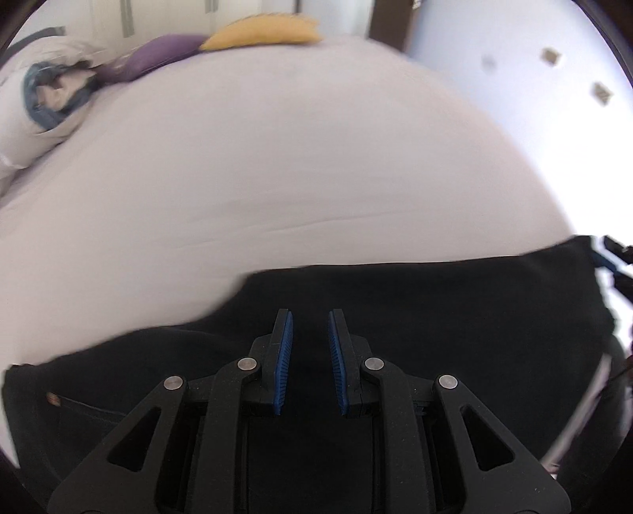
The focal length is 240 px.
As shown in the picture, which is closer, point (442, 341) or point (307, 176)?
point (442, 341)

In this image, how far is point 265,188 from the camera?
291mm

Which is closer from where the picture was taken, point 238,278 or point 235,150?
point 238,278

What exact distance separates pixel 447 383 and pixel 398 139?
16.76 inches

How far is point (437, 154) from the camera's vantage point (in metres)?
0.382

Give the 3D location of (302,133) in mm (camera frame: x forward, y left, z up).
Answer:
(368, 19, 201)

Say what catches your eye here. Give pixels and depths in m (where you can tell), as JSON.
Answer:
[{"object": "yellow pillow", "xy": [260, 31]}, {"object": "purple pillow", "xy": [158, 53]}, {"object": "blue garment", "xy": [43, 94]}, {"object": "white bed sheet", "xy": [276, 157], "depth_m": 0.327}, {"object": "copper pocket rivet", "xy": [50, 397]}]

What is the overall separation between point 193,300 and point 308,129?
32.3cm

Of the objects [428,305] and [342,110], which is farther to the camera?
[342,110]

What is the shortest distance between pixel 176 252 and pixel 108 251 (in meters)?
0.108

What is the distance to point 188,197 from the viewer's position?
0.277m

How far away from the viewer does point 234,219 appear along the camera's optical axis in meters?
0.262

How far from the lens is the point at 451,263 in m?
0.249

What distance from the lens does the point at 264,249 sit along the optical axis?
0.796 feet

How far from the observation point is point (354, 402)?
6.5 cm

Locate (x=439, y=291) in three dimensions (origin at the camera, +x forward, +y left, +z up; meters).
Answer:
(0.229, -0.129, -0.037)

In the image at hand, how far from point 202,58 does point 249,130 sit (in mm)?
667

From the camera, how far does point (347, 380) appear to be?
0.074m
